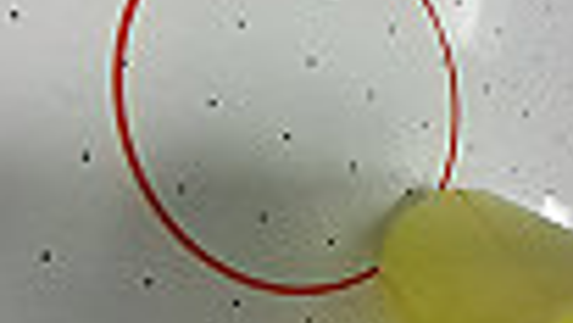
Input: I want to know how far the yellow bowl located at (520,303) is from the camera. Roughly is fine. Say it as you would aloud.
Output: eleven centimetres
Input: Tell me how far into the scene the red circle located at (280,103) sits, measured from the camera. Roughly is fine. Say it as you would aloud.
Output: sixteen centimetres
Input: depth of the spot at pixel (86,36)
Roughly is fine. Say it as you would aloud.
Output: thirteen centimetres
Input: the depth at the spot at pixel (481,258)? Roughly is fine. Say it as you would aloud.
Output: thirteen centimetres
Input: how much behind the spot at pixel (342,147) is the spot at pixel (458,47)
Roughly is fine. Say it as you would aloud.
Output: three centimetres
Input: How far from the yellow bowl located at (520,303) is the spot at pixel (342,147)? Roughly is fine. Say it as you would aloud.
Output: seven centimetres
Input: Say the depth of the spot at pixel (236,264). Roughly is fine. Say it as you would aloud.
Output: fifteen centimetres
